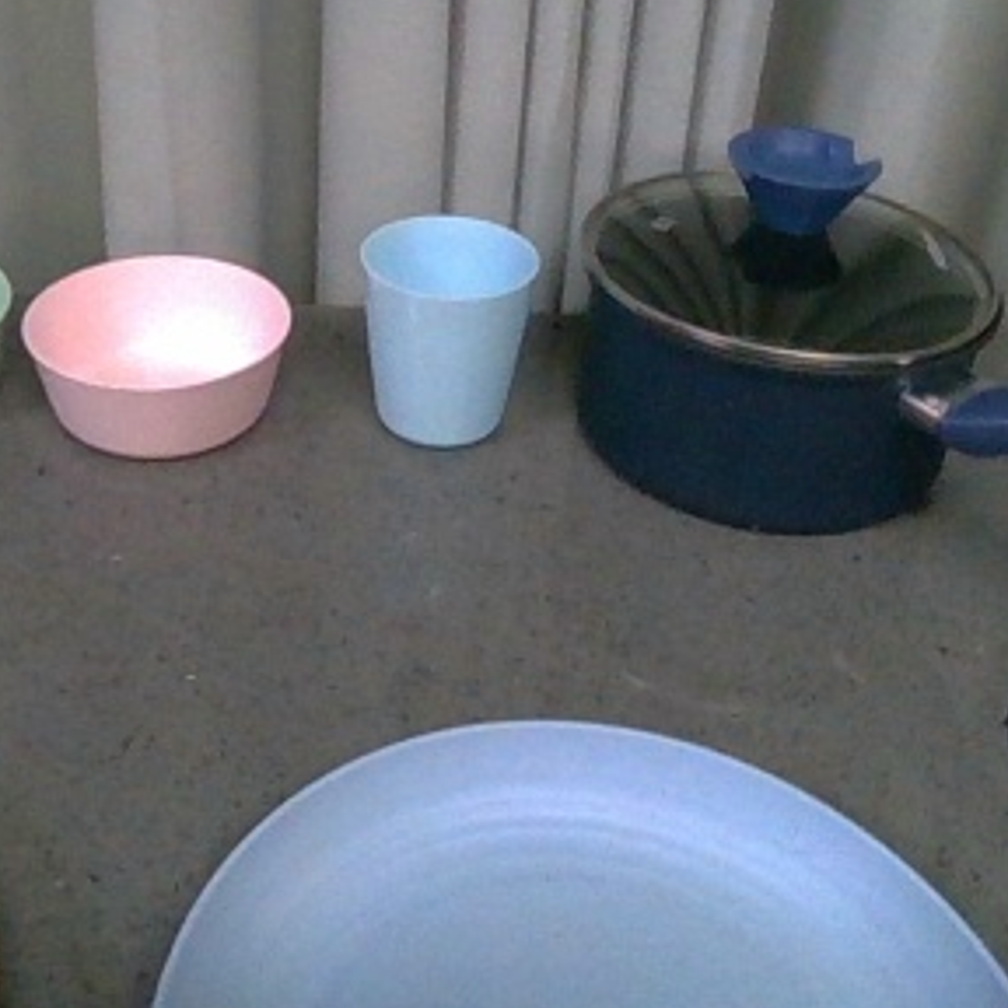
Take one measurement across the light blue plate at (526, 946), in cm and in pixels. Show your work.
Actual span ≈ 21.0 cm
Edge pixels: (176, 948), (981, 948)
Apparent span = 981 - 176 = 805 px
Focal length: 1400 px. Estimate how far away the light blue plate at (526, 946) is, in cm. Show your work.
Depth = focal length · actual span / apparent span = 1400 · 21.0 / 805 = 36.5 cm
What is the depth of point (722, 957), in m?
0.384
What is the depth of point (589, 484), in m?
0.581
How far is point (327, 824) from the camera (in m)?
0.398
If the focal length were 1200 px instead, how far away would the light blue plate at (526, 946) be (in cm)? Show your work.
Depth = focal length · actual span / apparent span = 1200 · 21.0 / 805 = 31.3 cm
